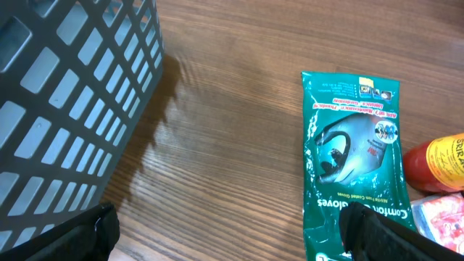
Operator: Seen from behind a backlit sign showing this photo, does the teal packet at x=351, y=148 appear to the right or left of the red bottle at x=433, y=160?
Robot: Right.
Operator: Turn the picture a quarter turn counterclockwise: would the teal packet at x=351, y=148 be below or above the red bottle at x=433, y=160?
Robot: Below.
